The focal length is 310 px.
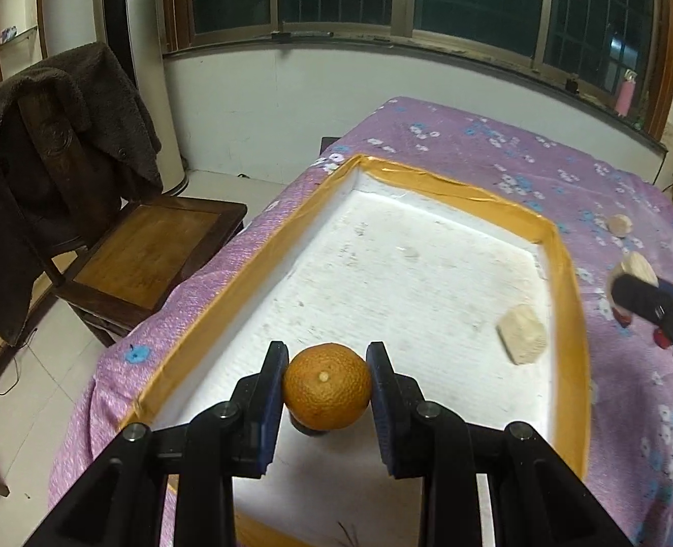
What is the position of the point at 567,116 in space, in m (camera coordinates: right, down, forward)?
(0.981, -0.653, 0.927)

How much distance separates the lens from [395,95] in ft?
3.895

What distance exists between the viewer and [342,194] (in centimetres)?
29.4

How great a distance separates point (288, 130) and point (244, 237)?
1415mm

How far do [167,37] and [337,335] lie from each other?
77.69 inches

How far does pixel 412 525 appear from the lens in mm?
119

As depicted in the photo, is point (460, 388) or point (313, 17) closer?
point (460, 388)

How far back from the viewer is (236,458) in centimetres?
6.4

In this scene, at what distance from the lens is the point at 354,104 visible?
4.194 feet

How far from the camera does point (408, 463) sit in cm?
6.3

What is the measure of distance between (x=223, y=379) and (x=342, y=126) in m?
1.425

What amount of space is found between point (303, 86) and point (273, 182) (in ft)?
2.054

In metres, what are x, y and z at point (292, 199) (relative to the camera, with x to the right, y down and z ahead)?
(-0.043, -0.072, 0.301)

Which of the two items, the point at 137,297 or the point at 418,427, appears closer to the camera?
the point at 418,427

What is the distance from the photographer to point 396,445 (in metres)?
0.066

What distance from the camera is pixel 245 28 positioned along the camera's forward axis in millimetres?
1211

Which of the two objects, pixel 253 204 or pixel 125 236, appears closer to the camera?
pixel 125 236
